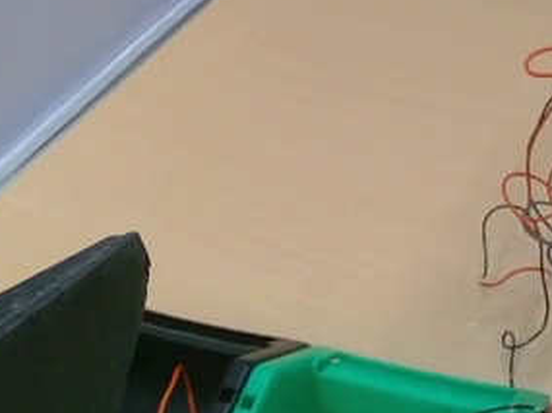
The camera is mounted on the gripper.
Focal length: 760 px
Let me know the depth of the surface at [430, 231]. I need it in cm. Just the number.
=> 46
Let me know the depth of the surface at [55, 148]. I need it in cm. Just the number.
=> 61
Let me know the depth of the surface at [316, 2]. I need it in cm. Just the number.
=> 66
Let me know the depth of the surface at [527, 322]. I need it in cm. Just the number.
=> 40
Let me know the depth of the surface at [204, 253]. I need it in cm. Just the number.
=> 50
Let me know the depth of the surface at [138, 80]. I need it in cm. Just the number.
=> 65
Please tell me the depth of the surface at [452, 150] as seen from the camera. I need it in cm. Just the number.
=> 50
